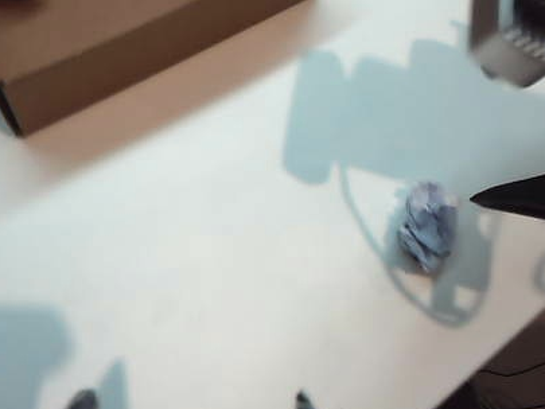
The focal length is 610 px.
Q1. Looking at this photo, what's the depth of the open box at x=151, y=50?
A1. 0.313 m

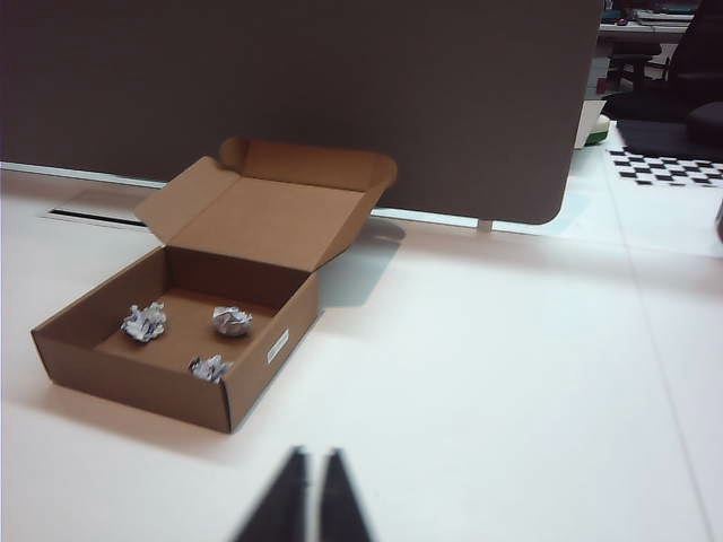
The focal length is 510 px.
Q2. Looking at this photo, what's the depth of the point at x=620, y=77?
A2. 3.358 m

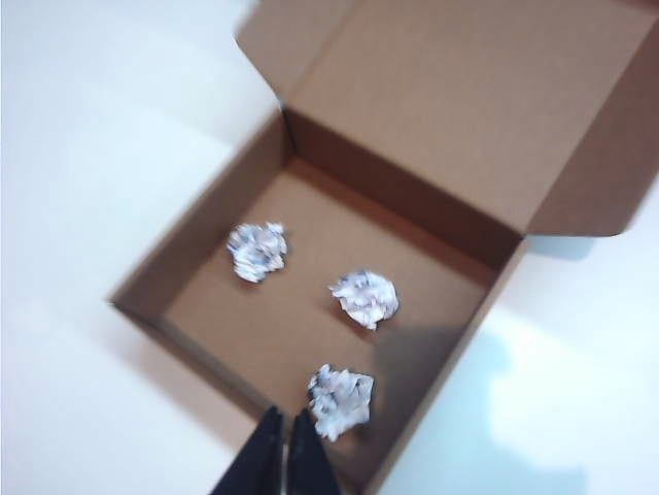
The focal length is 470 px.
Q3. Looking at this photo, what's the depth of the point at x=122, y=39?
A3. 0.478 m

